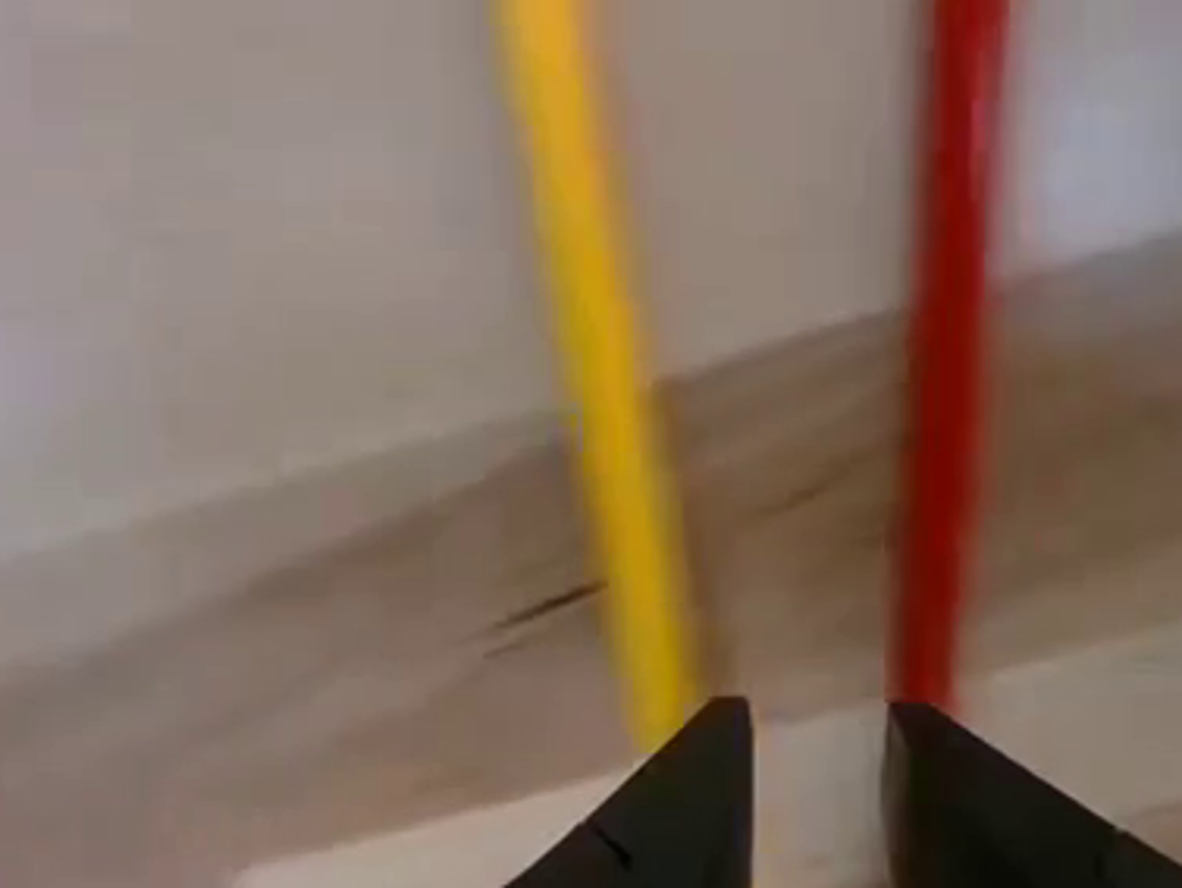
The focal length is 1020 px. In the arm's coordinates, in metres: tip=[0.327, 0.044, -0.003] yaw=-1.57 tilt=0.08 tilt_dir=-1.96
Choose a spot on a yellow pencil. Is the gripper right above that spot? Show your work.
Yellow pencil: at (631, 506)
Where the gripper would land: (821, 705)
Offset right in the image ≈ -0.020 m
Offset up in the image ≈ 0.026 m
Image right, in the arm's axes = (cos(yaw), sin(yaw)) = (cos(-1.57), sin(-1.57)) = (0.001, -1.000)
Image up, in the arm's axes = (-sin(yaw), cos(yaw)) = (1.000, 0.001)
Move = offset right × image right + offset up × image up = -0.020 × (0.001, -1.000) + 0.026 × (1.000, 0.001) = (0.026, 0.020) m
Target = tip + move = (0.327, 0.044) + (0.026, 0.020) = (0.353, 0.064) m
Distance to move = √(0.026² + 0.020²) = 0.033 m
Lined up (within 0.02 m)? 0.033 ≥ 0.02, so no
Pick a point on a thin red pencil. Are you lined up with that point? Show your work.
Thin red pencil: at (926, 513)
Where the gripper would land: (821, 705)
Offset right in the image ≈ 0.011 m
Offset up in the image ≈ 0.024 m
Image right, in the arm's axes = (cos(yaw), sin(yaw)) = (cos(-1.57), sin(-1.57)) = (0.001, -1.000)
Image up, in the arm's axes = (-sin(yaw), cos(yaw)) = (1.000, 0.001)
Move = offset right × image right + offset up × image up = 0.011 × (0.001, -1.000) + 0.024 × (1.000, 0.001) = (0.024, -0.011) m
Target = tip + move = (0.327, 0.044) + (0.024, -0.011) = (0.351, 0.033) m
Distance to move = √(0.024² + (-0.011)²) = 0.026 m
Lined up (within 0.02 m)? 0.026 ≥ 0.02, so no
